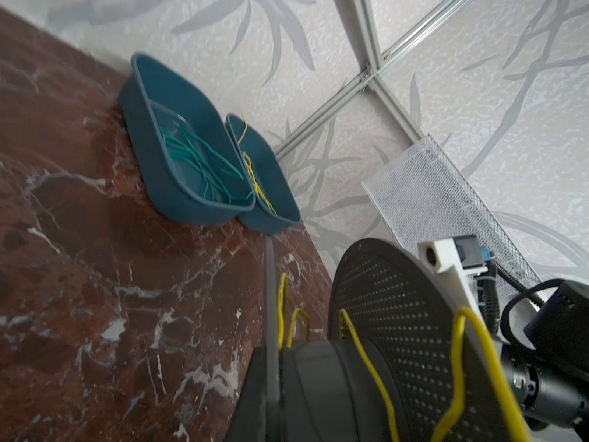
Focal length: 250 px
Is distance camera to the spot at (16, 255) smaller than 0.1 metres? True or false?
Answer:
False.
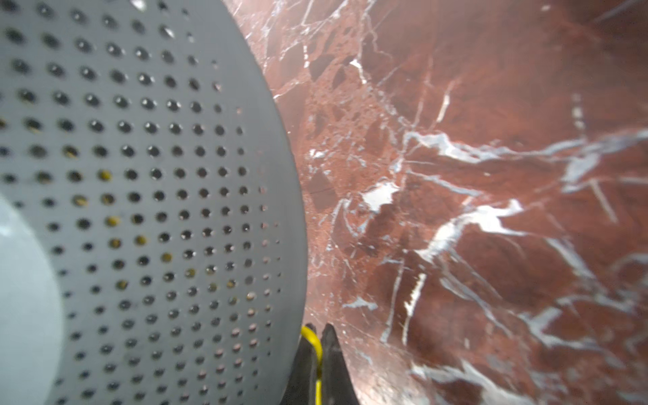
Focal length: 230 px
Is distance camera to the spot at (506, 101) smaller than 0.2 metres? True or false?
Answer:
True.
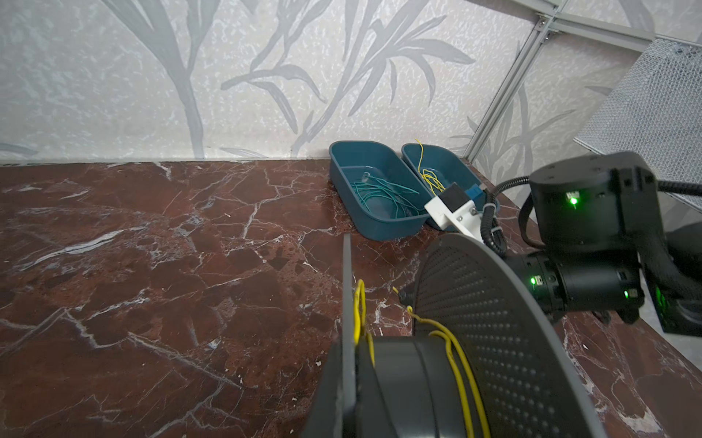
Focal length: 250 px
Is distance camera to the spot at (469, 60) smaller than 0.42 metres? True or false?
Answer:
False.
